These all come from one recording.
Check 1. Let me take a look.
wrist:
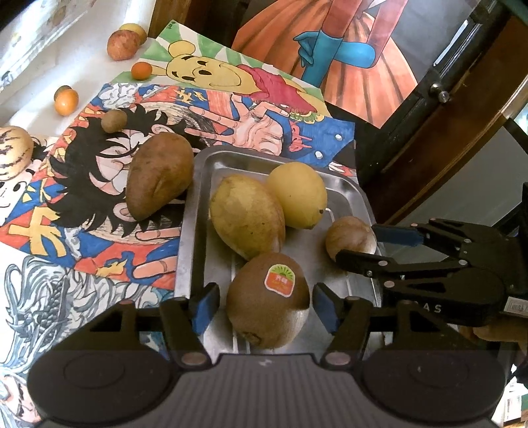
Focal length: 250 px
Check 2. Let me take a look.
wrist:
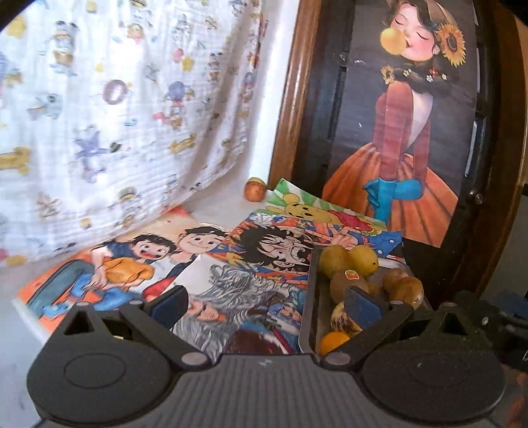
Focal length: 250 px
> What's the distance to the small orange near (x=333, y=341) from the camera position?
22.1 centimetres
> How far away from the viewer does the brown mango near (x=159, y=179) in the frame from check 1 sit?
16.1 centimetres
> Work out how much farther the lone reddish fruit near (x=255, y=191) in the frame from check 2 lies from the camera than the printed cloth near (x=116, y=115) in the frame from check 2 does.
44.7 centimetres
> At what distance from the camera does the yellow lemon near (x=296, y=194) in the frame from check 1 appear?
19.4 centimetres
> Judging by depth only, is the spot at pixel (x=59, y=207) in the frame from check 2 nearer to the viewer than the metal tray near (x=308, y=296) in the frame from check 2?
yes
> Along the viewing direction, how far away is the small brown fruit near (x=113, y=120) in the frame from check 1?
19.9 centimetres
